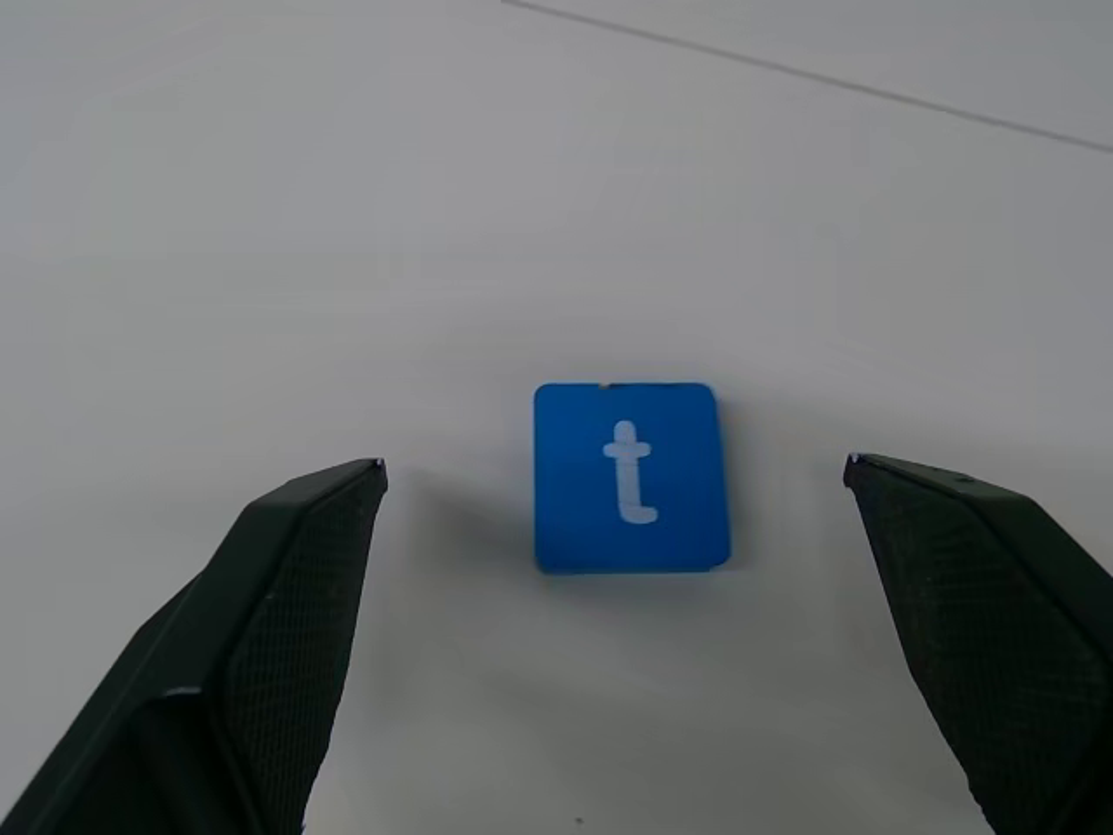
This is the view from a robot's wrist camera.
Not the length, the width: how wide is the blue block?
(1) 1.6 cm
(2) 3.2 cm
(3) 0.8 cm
2
